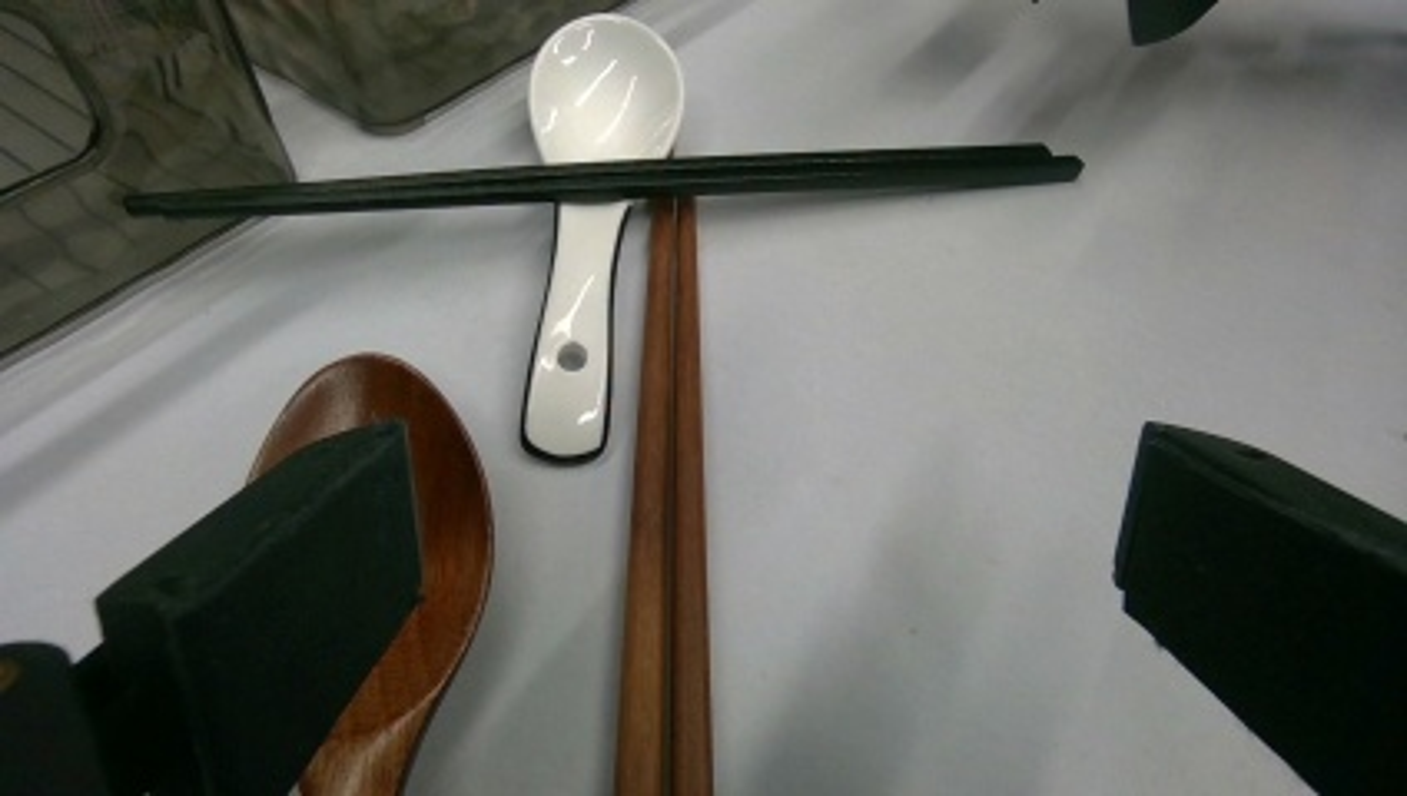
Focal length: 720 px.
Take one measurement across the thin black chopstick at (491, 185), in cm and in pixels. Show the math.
Physical size ≈ 24.7 cm
Opposite edges: (127, 200), (1079, 162)
Size in the image = sqrt((1079 - 127)^2 + (200 - 162)^2) = 953 px
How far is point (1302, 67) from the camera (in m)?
0.28
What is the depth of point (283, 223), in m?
0.18
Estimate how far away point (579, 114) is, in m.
0.19
